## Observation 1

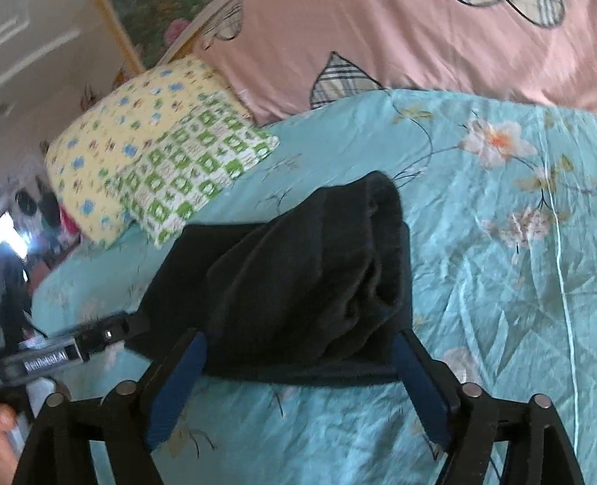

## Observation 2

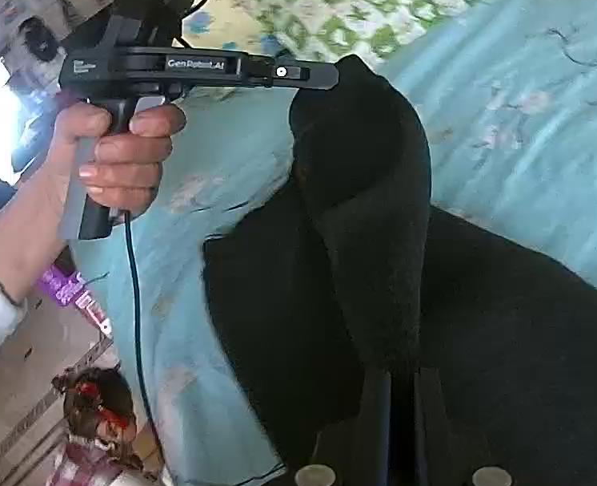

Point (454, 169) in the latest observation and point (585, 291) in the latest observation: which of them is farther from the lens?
point (454, 169) in the latest observation
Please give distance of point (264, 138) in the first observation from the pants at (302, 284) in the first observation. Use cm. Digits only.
48.5
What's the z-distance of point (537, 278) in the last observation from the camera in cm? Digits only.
17.7
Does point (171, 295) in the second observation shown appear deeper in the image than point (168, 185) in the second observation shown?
no
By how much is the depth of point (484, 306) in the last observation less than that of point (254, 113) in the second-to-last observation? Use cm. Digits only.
45.5
